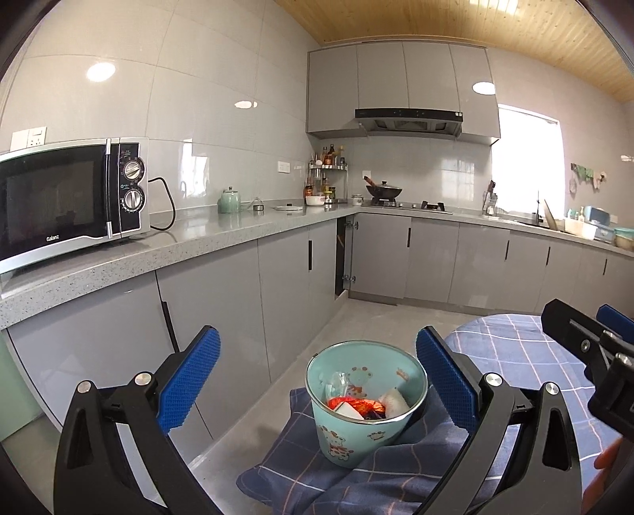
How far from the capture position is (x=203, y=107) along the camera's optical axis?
3.420ft

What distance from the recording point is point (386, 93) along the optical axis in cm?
171.9

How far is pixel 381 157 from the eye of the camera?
2.20 metres

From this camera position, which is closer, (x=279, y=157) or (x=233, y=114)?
(x=233, y=114)

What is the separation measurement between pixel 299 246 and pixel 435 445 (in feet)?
3.10

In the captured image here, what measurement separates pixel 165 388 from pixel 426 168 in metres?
2.46

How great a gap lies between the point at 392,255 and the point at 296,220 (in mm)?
1106

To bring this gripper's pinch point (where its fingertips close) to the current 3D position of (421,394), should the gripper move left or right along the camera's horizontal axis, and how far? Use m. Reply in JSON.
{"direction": "right", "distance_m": 0.177}

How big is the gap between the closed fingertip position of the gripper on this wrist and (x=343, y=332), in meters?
1.52

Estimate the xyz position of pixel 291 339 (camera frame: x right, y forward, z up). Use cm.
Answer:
(-12.4, 114.4, -38.3)

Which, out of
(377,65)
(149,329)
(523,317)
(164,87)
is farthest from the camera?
(377,65)

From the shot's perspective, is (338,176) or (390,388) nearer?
(390,388)

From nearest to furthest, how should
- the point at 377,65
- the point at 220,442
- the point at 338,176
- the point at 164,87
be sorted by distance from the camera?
1. the point at 220,442
2. the point at 164,87
3. the point at 377,65
4. the point at 338,176

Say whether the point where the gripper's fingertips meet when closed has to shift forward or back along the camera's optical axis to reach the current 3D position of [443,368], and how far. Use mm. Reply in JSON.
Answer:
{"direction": "back", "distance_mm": 49}

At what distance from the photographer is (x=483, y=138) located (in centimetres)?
156.0

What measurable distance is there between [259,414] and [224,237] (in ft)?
2.45

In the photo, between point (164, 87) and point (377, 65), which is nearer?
point (164, 87)

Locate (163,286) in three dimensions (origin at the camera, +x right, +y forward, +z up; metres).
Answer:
(-0.357, 0.488, -0.059)

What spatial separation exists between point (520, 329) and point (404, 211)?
1401mm

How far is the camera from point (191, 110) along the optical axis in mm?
977

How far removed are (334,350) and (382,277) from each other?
1533 mm

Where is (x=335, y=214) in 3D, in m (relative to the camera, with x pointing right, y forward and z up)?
(0.107, 1.404, 0.270)

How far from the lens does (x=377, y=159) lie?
7.305 ft

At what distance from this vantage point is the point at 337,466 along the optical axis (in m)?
0.38

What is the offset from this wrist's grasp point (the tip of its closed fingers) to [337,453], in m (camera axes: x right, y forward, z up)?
(0.038, 0.229, -0.332)

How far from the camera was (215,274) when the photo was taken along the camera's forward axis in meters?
0.65

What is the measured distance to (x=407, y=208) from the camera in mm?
1804
